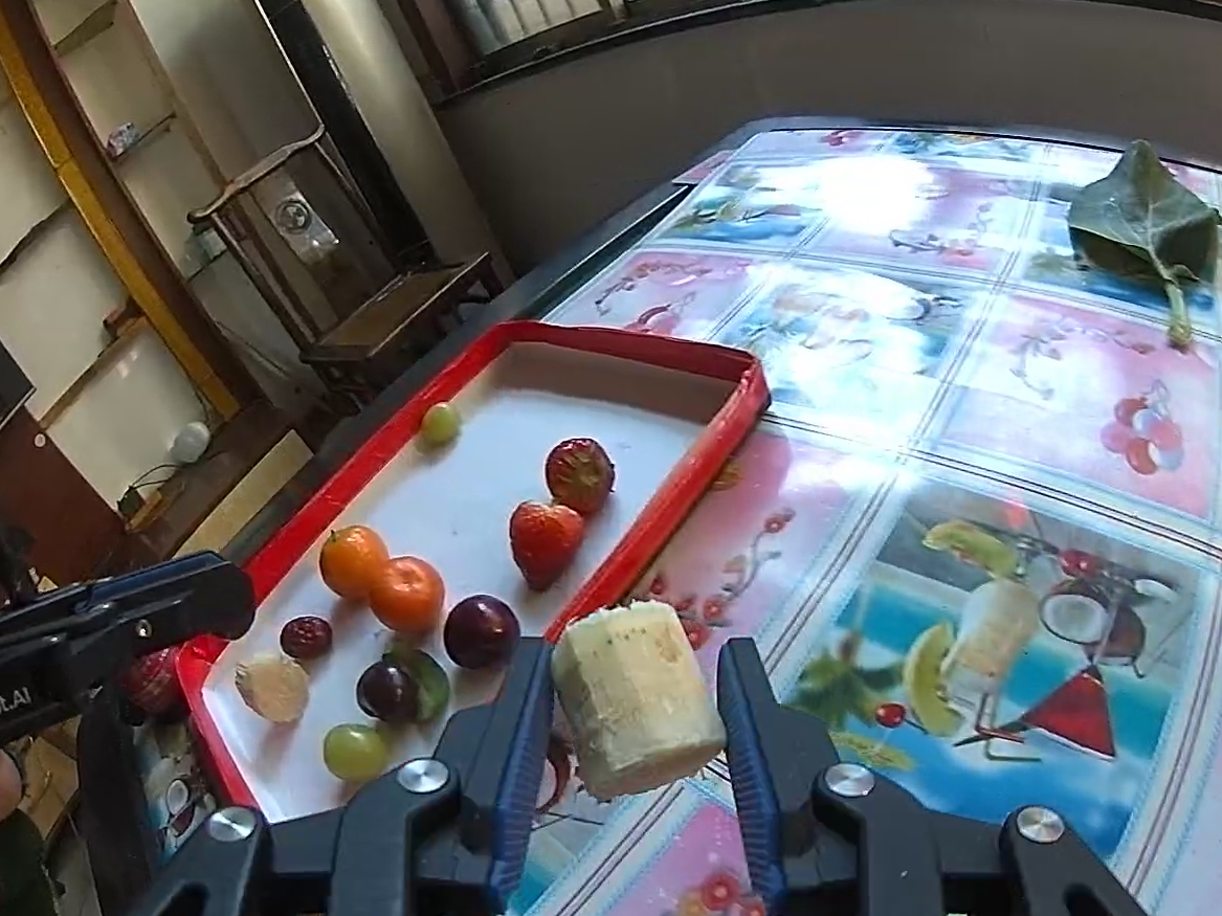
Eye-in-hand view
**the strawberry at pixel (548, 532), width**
2.7 cm wide.

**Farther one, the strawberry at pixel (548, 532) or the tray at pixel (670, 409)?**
The farther one is the tray.

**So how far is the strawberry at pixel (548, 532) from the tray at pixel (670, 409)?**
I'd say 10.0 cm.

